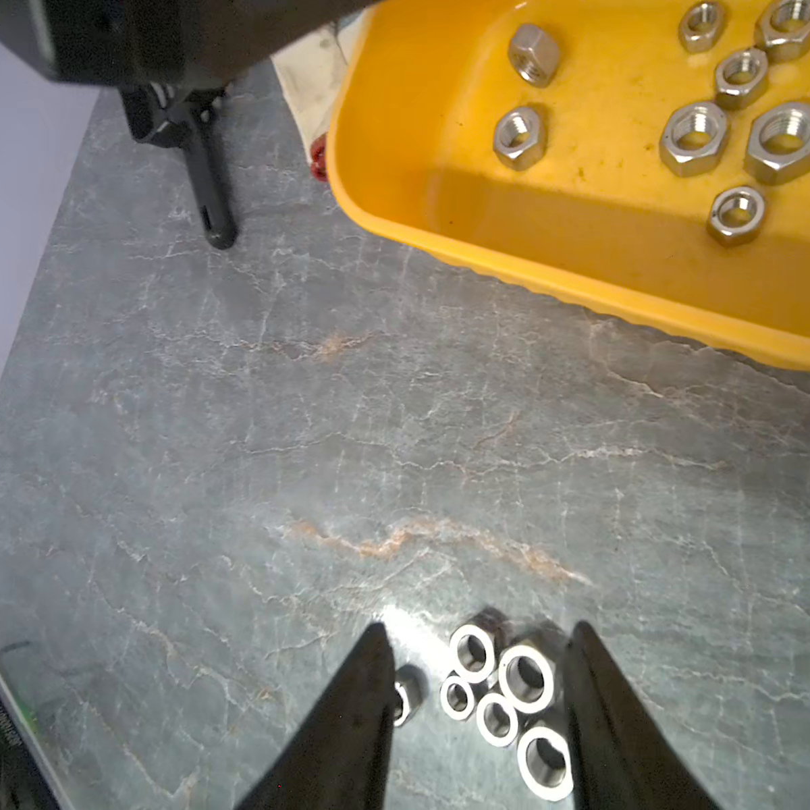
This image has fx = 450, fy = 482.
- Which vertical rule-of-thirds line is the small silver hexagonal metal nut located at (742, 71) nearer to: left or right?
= right
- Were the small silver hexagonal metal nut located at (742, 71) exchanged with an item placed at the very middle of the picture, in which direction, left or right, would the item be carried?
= right
